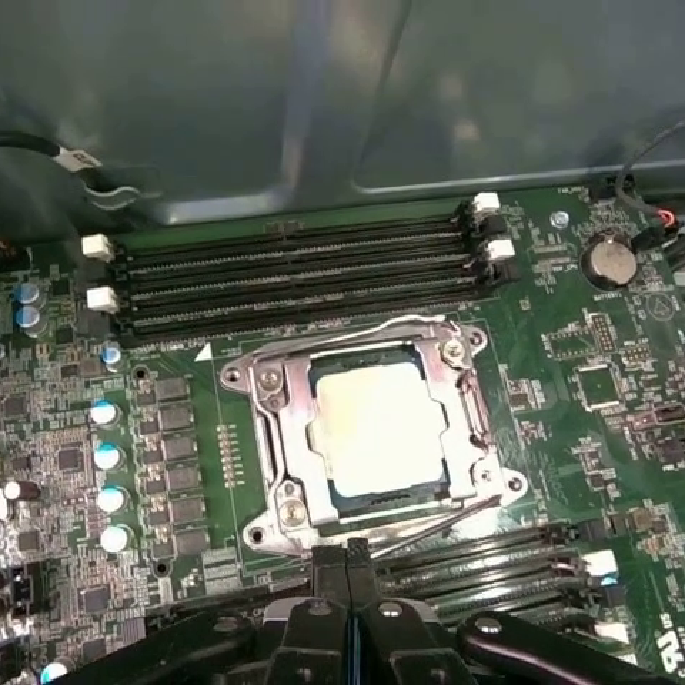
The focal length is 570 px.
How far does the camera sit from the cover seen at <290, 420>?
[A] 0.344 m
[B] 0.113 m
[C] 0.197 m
[C]
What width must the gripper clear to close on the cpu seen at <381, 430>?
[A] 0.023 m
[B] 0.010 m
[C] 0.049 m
[C]
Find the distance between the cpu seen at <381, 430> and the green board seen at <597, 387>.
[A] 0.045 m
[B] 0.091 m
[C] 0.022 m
[B]
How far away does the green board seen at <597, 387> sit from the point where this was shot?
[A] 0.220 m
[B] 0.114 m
[A]
